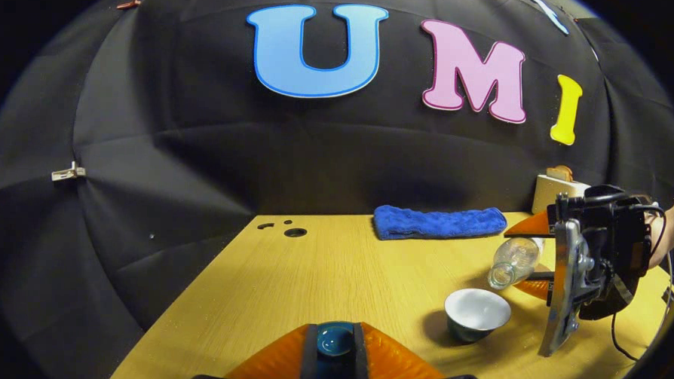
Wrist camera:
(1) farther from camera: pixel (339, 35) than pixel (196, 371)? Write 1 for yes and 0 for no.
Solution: 1
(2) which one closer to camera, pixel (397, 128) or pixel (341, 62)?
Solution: Pixel (341, 62).
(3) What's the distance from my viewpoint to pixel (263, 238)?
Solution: 519 millimetres.
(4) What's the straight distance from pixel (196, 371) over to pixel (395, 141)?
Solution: 617 millimetres.
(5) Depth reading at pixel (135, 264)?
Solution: 415 millimetres.
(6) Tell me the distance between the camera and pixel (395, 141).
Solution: 569 millimetres.
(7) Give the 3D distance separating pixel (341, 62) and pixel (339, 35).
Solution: 85 millimetres.
